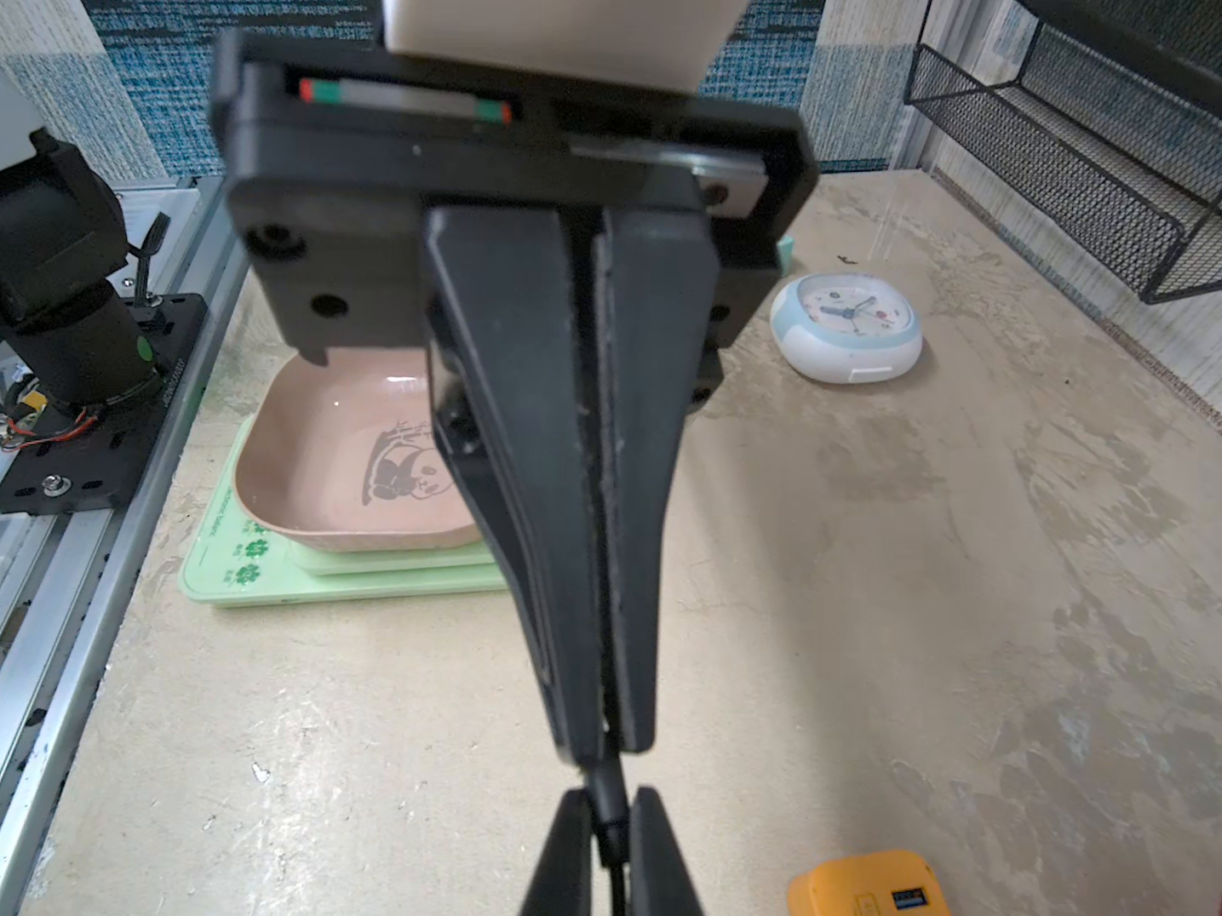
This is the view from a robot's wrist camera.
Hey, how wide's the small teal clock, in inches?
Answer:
4.1 in.
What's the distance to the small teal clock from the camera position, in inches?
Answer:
16.8 in.
